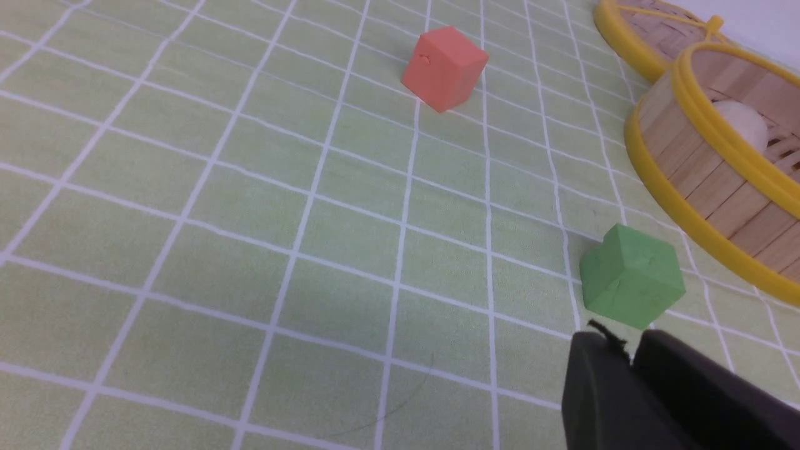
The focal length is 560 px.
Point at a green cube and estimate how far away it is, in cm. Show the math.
Pixel: (632, 277)
Edges: (582, 258), (680, 297)
Size in the image = sqrt((680 - 582)^2 + (297 - 258)^2) = 105 px
Actual size: about 5.3 cm
Depth = focal length * actual size / size in the image = 560 * 5.3 / 105 = 28.3 cm
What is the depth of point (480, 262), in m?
0.288
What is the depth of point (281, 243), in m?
0.248
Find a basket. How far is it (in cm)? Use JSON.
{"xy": [723, 188], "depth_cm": 36.1}
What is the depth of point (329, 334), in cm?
22.6
